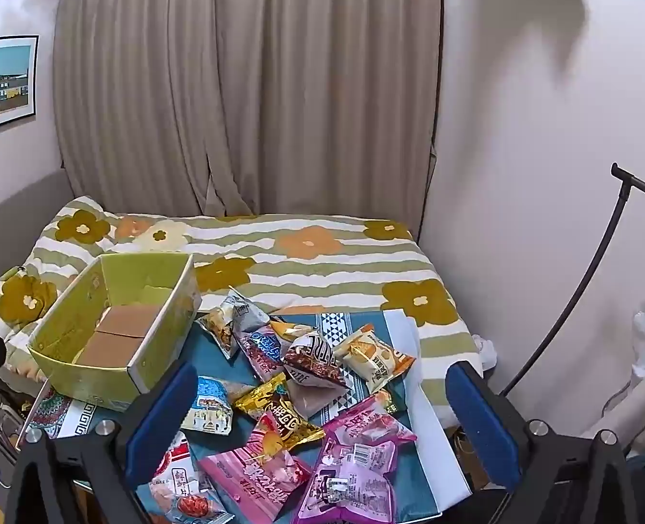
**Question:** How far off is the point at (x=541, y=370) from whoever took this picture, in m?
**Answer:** 0.615

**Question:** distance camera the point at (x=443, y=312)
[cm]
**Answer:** 86.2

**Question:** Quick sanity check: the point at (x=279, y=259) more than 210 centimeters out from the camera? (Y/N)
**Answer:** N

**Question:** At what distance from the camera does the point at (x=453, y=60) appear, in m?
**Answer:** 1.118

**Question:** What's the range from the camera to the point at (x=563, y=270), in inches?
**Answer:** 23.2

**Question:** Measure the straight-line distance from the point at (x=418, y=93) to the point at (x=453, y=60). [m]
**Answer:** 0.283

